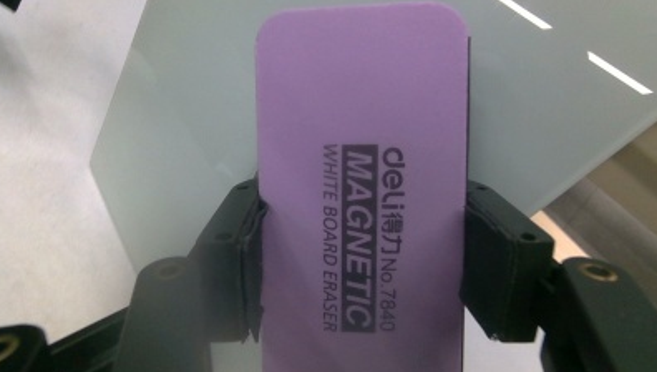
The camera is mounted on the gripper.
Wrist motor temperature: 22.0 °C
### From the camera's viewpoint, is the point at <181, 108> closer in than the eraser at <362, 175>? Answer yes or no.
no

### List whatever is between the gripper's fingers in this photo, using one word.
Eraser

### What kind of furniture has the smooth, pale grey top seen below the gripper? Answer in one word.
Table

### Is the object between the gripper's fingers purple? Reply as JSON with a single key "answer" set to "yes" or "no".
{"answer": "yes"}

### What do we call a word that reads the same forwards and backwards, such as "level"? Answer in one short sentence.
It is called a palindrome.

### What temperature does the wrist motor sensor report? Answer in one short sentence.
The wrist motor sensor reports 22.0 °C.

